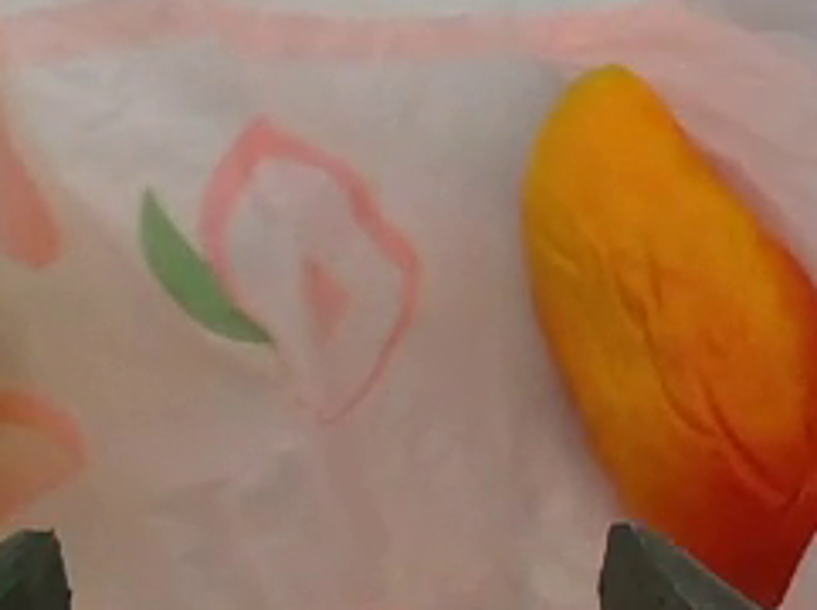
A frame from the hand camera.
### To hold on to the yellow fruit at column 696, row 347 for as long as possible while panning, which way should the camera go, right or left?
right

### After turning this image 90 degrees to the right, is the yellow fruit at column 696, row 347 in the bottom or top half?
bottom

